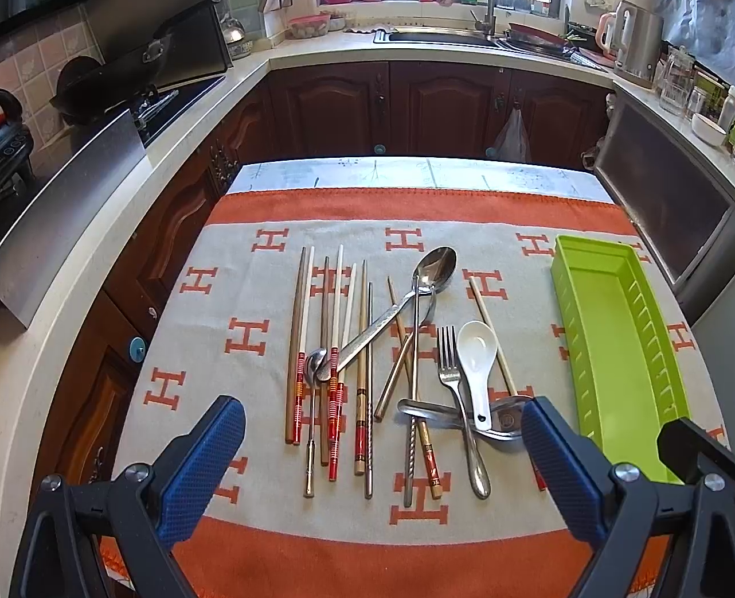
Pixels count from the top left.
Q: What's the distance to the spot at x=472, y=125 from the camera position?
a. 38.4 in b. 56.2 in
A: a. 38.4 in
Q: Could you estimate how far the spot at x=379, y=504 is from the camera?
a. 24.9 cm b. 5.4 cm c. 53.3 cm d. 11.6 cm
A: a. 24.9 cm
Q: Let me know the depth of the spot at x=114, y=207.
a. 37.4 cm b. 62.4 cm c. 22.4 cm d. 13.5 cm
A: a. 37.4 cm
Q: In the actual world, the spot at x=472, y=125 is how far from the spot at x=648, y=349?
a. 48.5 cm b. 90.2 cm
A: b. 90.2 cm
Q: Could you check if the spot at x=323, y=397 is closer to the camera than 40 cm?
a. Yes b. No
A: a. Yes
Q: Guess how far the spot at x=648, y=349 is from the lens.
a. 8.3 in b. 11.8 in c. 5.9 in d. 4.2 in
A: b. 11.8 in
